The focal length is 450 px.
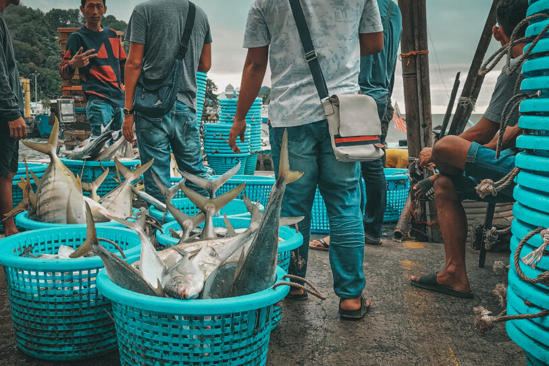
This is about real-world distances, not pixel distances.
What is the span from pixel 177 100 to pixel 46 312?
210cm

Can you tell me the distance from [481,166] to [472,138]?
0.98 ft

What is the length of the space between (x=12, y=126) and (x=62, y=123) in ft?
14.9

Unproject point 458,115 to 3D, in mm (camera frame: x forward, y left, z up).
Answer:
(4333, -1781, 657)

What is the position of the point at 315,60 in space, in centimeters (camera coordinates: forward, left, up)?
(244, -22, 67)

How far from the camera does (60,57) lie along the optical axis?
27.8 feet

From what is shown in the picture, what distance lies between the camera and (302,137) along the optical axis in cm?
252

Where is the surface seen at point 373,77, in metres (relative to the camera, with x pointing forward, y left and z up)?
(3.78, -0.83, 0.89)

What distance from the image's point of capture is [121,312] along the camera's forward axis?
5.52ft

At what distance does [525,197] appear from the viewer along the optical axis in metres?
1.45

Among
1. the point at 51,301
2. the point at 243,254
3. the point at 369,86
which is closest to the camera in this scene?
the point at 243,254

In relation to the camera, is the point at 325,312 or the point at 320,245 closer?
the point at 325,312

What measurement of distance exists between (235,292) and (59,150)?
20.5 ft

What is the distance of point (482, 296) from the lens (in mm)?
2974

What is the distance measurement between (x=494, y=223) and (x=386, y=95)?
1.70 m

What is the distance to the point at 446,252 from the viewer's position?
305cm

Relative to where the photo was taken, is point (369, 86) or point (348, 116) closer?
point (348, 116)

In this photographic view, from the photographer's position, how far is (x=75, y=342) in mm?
2057

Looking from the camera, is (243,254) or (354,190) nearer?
(243,254)

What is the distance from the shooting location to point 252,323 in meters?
1.64

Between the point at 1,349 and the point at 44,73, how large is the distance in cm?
6073

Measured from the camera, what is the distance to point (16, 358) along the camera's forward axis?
209 centimetres

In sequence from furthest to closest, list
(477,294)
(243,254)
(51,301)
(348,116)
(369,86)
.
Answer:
1. (369,86)
2. (477,294)
3. (348,116)
4. (51,301)
5. (243,254)
